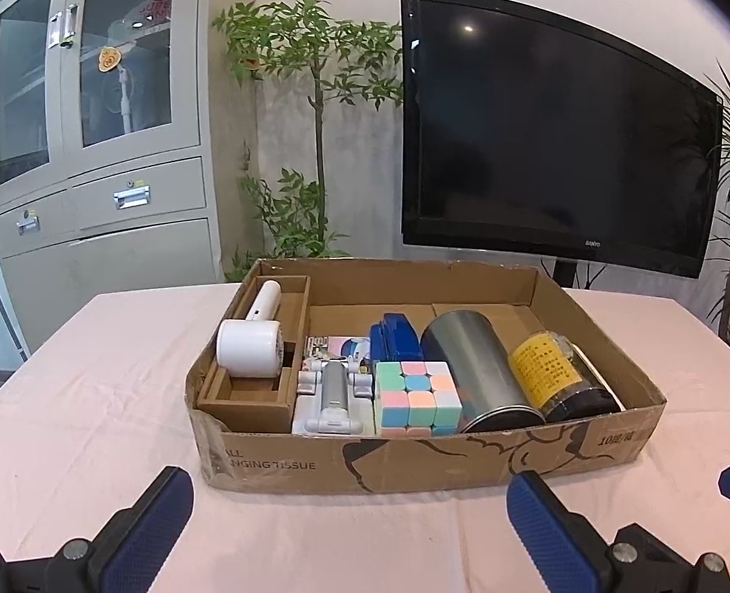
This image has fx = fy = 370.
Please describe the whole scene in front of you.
A shallow cardboard box of assorted items sits on a table with a pale pink cloth. Behind it are a grey cabinet with glass doors, a leafy green plant and a large black screen that appears to be off. Dark gripper fingers with blue pads show at the bottom of the view.

The point near x=478, y=374 to the yellow label near x=557, y=374, how far? [centimetres] Round it. Spell it out.
eight centimetres

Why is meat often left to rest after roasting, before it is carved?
So it keeps more of its juices

Please report the distance between the lens and the blue stapler near x=394, y=334. [centimetres] Round it. Spell it out.
thirty-nine centimetres

please estimate depth for the black monitor near x=552, y=152
[centimetres] Round it. Spell it out.
eighty-three centimetres

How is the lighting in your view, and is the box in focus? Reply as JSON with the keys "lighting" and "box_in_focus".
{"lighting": "bright indoor", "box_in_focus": true}

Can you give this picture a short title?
Cardboard tray of household items

